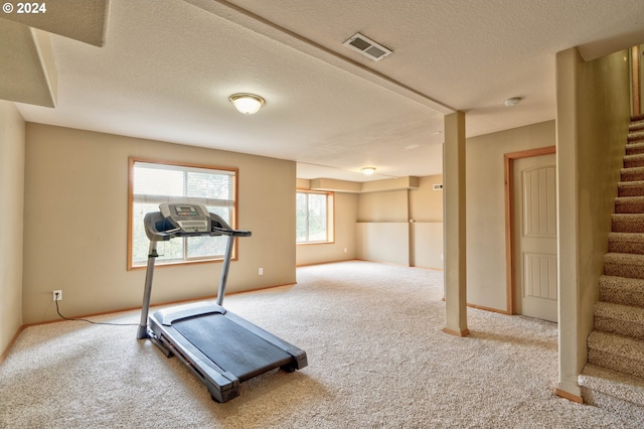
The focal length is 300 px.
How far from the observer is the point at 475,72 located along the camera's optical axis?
2285 mm

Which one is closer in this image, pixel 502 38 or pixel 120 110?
pixel 502 38

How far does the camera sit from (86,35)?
4.84 ft

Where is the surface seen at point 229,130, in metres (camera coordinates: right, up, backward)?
(-1.13, 1.03, -3.71)

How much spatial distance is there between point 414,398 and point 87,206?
407 centimetres

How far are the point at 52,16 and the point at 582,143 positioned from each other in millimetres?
3043

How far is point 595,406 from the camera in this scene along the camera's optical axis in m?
1.88

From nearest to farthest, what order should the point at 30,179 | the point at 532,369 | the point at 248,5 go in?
the point at 248,5, the point at 532,369, the point at 30,179

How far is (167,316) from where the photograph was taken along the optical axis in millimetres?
3016

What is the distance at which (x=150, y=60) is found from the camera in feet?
6.89

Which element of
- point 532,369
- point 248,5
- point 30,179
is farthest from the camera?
point 30,179

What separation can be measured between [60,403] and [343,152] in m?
4.24

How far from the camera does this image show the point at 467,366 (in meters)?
2.41

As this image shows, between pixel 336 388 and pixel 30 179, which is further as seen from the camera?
pixel 30 179

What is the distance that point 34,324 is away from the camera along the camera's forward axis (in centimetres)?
334

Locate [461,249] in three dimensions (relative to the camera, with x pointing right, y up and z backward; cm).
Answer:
(141, -35, -304)

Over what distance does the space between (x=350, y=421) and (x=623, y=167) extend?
3838 mm

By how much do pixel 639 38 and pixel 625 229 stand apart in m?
1.71

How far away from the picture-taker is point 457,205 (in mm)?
3043

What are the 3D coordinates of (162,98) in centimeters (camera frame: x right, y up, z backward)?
(-145, 106, -274)

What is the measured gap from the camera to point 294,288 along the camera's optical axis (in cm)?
516

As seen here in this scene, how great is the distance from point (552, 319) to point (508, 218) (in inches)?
48.7

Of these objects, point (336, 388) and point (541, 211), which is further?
point (541, 211)
